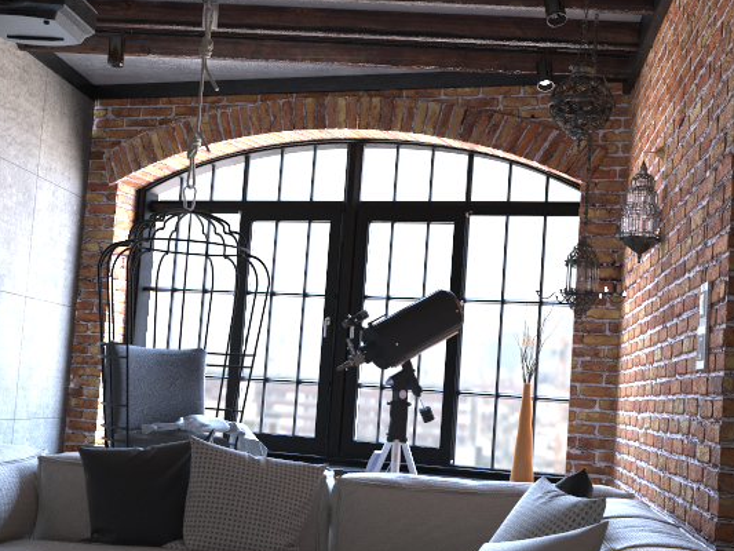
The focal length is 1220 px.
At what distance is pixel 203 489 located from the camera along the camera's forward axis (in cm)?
396

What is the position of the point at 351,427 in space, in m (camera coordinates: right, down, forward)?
(-0.09, 0.87, 7.01)

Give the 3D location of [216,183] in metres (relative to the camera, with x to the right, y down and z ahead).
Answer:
(-5.57, -3.40, 45.69)

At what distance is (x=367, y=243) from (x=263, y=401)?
1.13 meters

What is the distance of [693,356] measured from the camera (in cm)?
380

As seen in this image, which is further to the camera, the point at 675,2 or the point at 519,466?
the point at 519,466

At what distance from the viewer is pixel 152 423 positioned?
5.49 metres

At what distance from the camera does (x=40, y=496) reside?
14.0ft

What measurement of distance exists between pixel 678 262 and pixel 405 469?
9.55 feet

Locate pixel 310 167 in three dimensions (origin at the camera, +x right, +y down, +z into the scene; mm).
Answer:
(-2103, -4046, 45899)

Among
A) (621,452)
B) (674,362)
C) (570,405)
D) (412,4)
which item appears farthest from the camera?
(570,405)

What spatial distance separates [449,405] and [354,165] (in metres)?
1.52

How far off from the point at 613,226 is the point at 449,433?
148 centimetres

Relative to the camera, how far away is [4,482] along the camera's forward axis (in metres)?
4.05

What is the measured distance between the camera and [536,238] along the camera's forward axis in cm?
4483

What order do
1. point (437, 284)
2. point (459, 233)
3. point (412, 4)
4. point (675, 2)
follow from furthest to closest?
point (437, 284), point (459, 233), point (412, 4), point (675, 2)

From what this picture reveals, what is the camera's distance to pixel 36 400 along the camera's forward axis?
7.00 meters

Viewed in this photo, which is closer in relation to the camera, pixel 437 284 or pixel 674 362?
pixel 674 362

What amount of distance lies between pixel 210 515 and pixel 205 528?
0.14 feet

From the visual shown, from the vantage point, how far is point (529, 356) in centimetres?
4441

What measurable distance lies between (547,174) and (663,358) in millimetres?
2351

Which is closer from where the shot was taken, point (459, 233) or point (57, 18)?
point (57, 18)

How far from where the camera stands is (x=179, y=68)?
709cm
